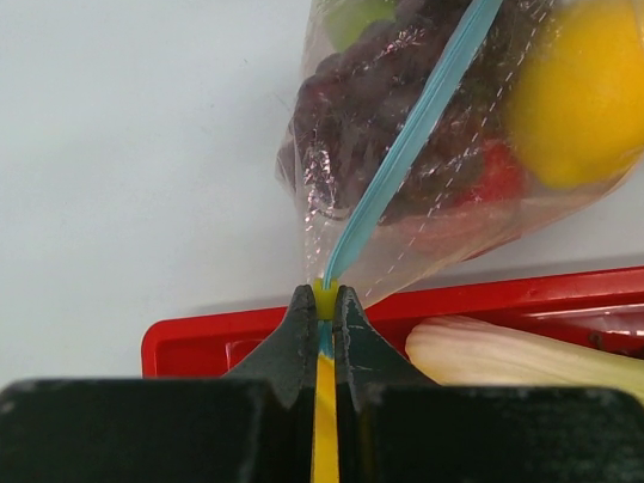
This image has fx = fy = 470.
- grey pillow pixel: not visible
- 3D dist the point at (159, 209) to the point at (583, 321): 350 millimetres
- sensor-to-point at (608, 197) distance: 291 millimetres
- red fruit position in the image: (488, 181)
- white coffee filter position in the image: can't see any white coffee filter
